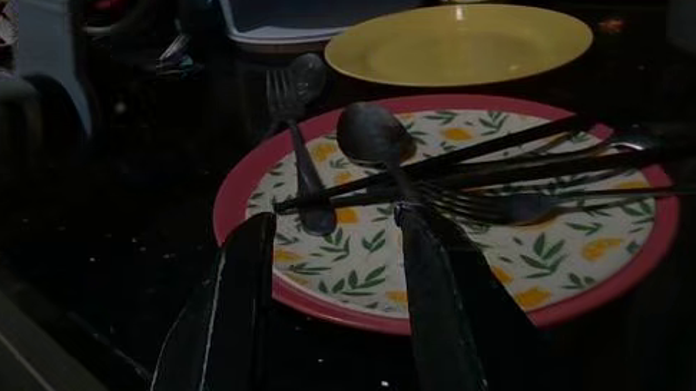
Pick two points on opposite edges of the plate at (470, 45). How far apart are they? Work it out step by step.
Physical size ≈ 21.1 cm
Edges: (328, 45), (589, 45)
Size in the image = 589 - 328 = 261 px
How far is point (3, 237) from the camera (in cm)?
33.7
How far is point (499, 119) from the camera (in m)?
0.341
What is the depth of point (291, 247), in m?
0.268
